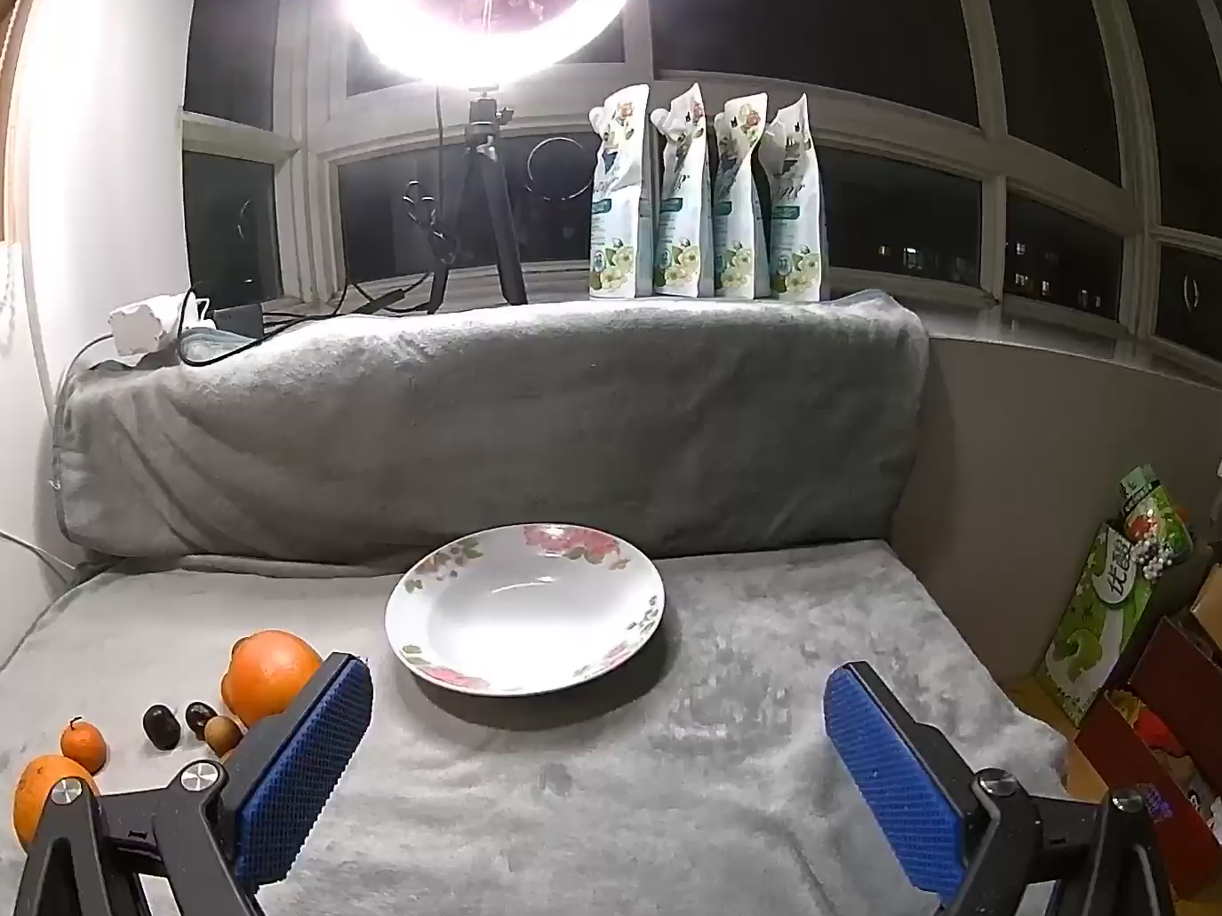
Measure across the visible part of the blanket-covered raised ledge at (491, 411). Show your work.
True span ≈ 16.0 cm
Edges: (488, 309), (496, 525)
Span in the image = sqrt((496 - 488)^2 + (525 - 309)^2) = 216 px
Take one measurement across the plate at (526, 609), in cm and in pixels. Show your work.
True span ≈ 17.8 cm
Edges: (386, 629), (665, 590)
Span in the image = sqrt((665 - 386)^2 + (629 - 590)^2) = 282 px
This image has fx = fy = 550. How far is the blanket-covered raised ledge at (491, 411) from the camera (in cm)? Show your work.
Depth = focal length * true span / span in the image = 550 * 16.0 / 216 = 40.7 cm
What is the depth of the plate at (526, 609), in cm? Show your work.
Depth = focal length * true span / span in the image = 550 * 17.8 / 282 = 34.7 cm
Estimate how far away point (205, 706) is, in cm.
26.3
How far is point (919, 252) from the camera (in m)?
1.037
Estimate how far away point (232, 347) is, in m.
0.370
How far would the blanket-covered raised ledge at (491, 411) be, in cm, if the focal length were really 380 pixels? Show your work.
Depth = focal length * true span / span in the image = 380 * 16.0 / 216 = 28.1 cm
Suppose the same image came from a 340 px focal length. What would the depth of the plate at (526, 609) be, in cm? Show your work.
Depth = focal length * true span / span in the image = 340 * 17.8 / 282 = 21.5 cm
